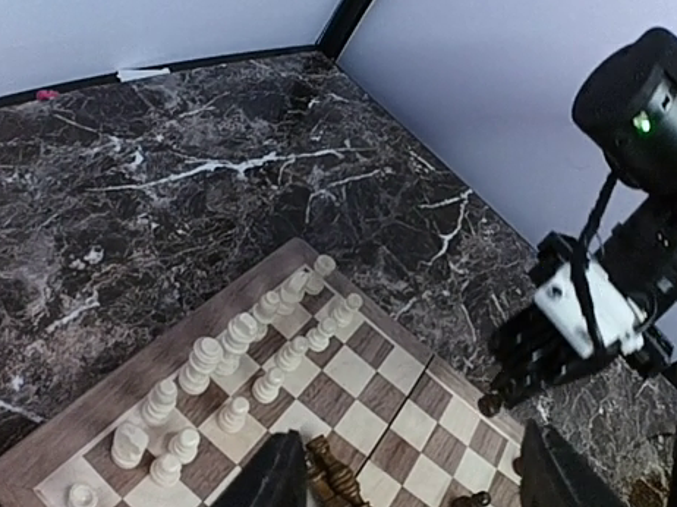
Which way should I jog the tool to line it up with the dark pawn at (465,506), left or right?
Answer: Right
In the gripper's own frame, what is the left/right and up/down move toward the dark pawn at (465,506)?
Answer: Right by 3.8 centimetres, down by 21.6 centimetres
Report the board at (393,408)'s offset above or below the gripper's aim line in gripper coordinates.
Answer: Down by 18.2 centimetres
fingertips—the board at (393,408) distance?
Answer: 25.0 centimetres
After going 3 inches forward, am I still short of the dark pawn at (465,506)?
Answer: Yes
